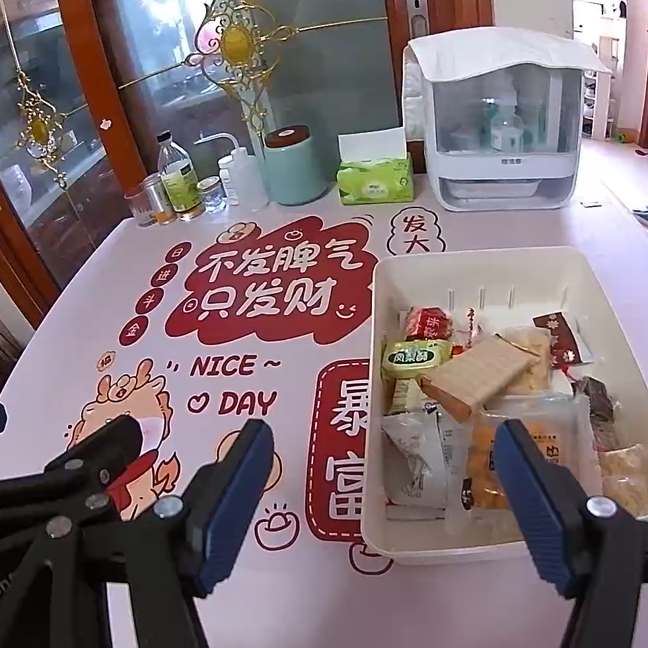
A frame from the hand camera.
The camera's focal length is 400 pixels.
Since the white bin at (512, 286) won't move, the green packet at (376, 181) must go to the right in the image to meet it.
Considering only the image's vertical axis, the way the white bin at (512, 286) lies from the green packet is down.
